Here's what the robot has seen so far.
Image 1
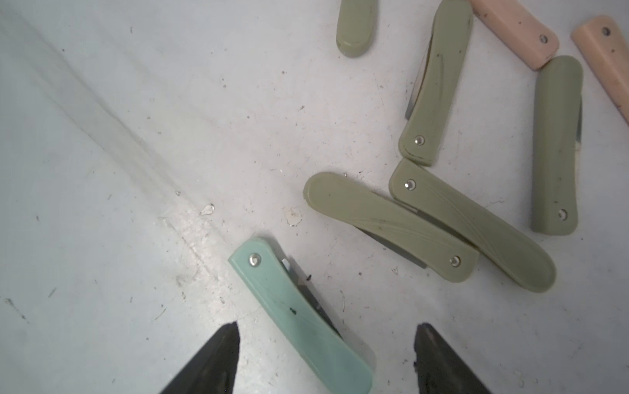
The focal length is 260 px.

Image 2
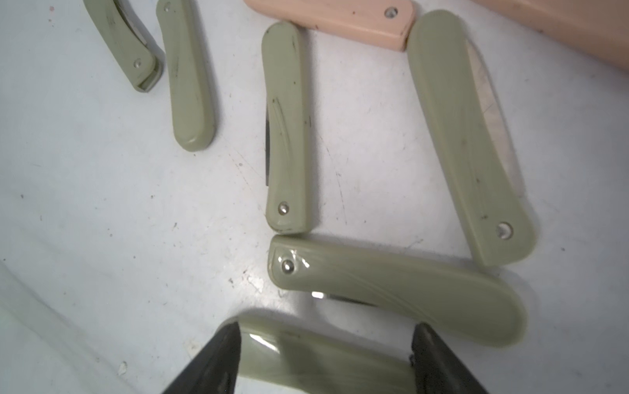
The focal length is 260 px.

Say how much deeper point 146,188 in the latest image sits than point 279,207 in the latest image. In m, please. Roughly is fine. 0.04
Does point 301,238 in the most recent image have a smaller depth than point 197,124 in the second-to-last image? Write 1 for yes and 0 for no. 1
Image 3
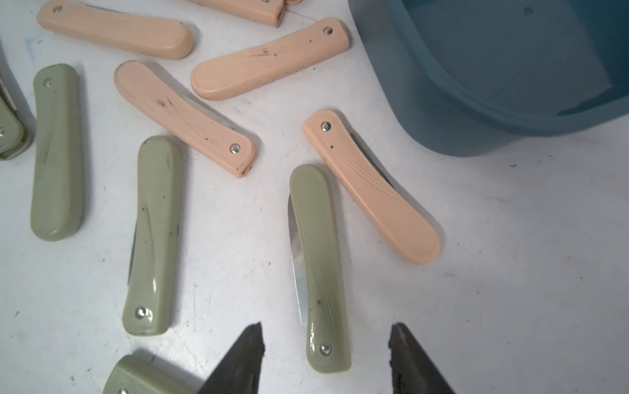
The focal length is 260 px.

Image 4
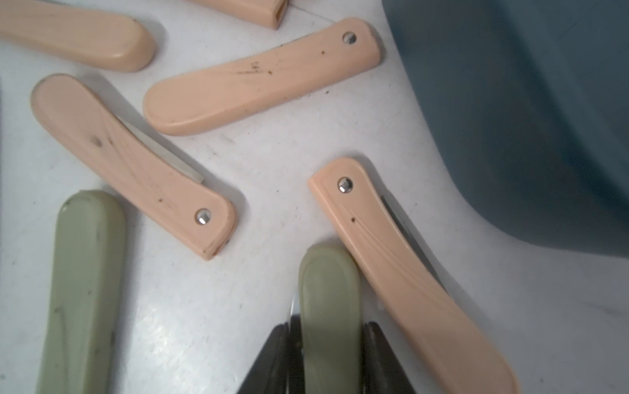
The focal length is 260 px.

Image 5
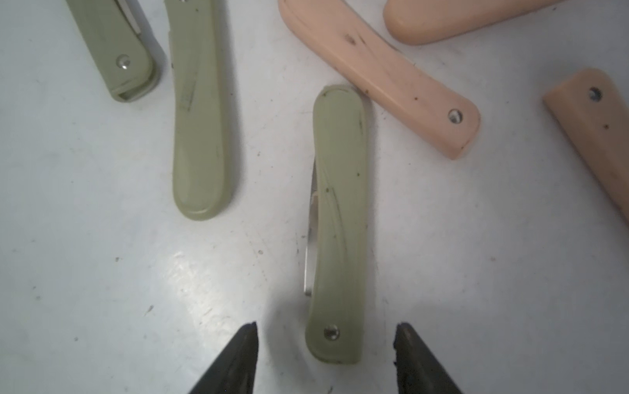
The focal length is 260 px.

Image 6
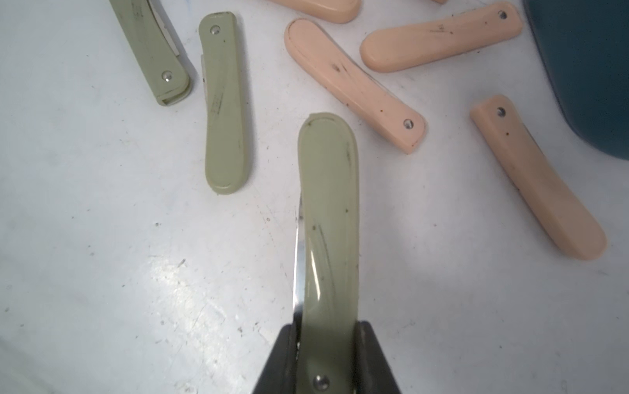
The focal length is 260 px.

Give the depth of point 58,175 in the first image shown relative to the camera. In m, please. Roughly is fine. 0.16
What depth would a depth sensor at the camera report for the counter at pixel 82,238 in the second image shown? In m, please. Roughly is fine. 0.17
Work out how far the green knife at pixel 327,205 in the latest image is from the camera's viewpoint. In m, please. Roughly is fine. 0.09
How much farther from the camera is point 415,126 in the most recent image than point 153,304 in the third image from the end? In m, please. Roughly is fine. 0.04
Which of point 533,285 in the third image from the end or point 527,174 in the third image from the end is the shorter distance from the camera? point 527,174 in the third image from the end
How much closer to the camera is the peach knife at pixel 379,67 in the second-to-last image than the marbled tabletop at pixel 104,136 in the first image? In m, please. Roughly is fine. 0.06
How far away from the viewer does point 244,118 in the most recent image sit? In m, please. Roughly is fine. 0.15
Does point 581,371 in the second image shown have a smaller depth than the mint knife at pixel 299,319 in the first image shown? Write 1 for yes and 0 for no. 1
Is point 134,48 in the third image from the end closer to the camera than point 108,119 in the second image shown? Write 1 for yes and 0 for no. 1
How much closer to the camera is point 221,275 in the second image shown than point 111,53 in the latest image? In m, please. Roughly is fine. 0.02
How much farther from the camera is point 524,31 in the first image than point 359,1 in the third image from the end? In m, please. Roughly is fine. 0.03
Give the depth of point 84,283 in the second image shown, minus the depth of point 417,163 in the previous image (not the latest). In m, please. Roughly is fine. 0.06
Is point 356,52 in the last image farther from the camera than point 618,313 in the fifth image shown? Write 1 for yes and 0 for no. 1
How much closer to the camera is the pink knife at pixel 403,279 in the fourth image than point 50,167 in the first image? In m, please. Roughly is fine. 0.07
